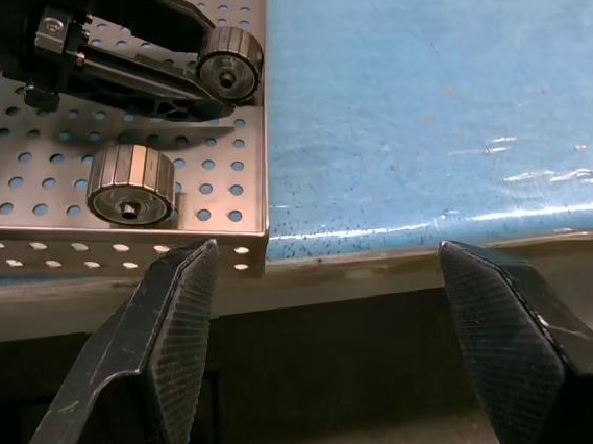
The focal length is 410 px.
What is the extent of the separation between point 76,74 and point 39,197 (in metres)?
0.054

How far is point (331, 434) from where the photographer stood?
84.1 centimetres

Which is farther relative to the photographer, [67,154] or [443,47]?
[443,47]

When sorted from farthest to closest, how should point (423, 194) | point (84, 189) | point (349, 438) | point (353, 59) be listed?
point (349, 438), point (353, 59), point (423, 194), point (84, 189)

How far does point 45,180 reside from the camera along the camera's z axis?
17.3 cm

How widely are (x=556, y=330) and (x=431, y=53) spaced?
25.1 centimetres

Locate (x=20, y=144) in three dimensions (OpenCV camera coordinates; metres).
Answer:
(-0.128, -0.036, 0.181)

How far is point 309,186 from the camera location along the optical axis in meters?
0.206

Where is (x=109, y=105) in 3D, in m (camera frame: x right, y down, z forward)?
(-0.084, -0.053, 0.179)

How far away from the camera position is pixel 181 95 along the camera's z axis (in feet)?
0.586

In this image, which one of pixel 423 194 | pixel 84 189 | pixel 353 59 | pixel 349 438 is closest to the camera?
pixel 84 189

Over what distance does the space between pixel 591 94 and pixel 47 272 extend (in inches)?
13.18

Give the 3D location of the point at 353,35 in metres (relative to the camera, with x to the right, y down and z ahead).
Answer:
(0.039, -0.126, 0.274)

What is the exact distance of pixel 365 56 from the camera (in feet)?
0.866

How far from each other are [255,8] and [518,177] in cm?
19.9

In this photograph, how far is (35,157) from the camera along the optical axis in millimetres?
178

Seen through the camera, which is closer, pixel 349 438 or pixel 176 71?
pixel 176 71

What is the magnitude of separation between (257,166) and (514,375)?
0.142 metres

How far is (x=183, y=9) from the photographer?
0.198 meters

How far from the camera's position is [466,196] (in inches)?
8.34

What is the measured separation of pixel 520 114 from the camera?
25.3 cm

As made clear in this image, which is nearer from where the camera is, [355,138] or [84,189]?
[84,189]

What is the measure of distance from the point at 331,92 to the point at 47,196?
6.37 inches
